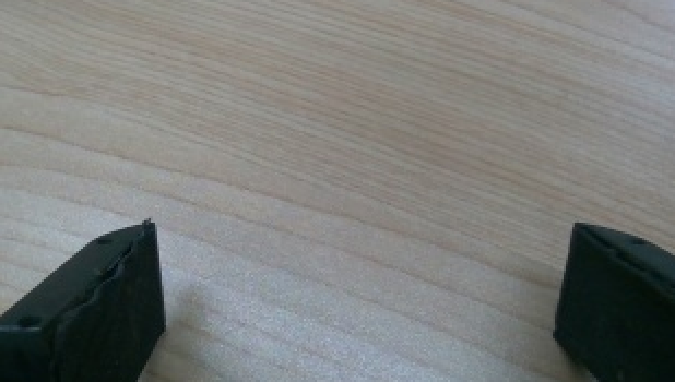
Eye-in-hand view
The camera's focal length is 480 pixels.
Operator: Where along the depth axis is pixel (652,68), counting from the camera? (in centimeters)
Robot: Maybe 13.6 cm.
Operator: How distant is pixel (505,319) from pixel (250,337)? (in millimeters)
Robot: Looks like 54 mm.
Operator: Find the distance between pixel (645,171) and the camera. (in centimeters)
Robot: It's 11.9 cm away.
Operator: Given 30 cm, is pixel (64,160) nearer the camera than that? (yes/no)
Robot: Yes.
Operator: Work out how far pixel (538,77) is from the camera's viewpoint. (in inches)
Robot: 5.3 in or so.
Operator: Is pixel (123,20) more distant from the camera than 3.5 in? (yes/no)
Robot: Yes.
